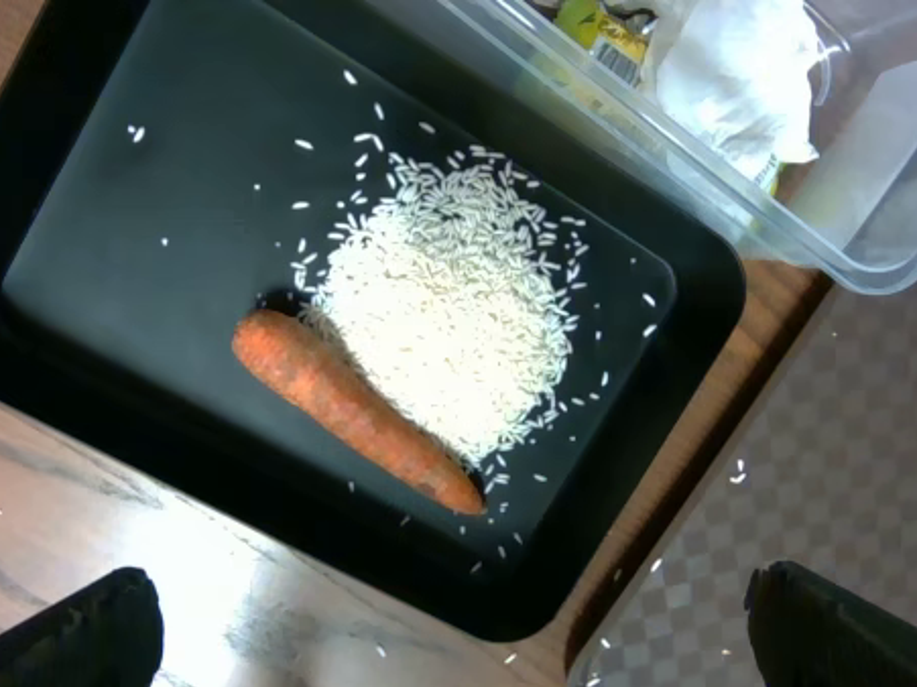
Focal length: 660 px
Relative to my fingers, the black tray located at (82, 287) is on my left.
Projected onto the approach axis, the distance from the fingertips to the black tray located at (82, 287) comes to 18 centimeters.
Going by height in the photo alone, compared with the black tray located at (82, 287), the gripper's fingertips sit lower.
